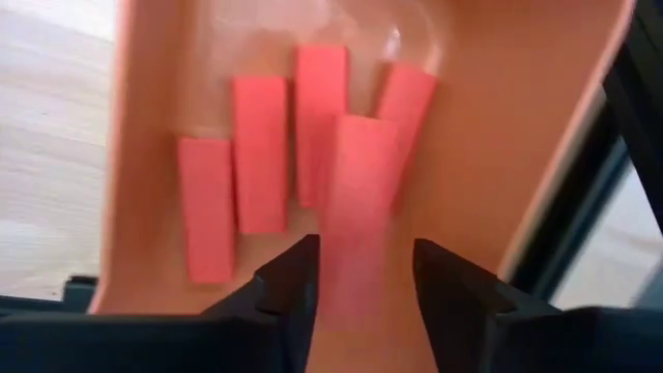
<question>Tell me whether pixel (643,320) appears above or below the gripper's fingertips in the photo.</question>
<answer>below</answer>
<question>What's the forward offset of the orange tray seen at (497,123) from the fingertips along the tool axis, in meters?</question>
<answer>0.029</answer>
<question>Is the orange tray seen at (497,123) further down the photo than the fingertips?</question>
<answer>no</answer>
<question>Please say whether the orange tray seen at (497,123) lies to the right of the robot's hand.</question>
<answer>yes</answer>
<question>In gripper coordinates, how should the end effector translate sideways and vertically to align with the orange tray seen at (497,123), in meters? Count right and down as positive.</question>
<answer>0.051, -0.035</answer>
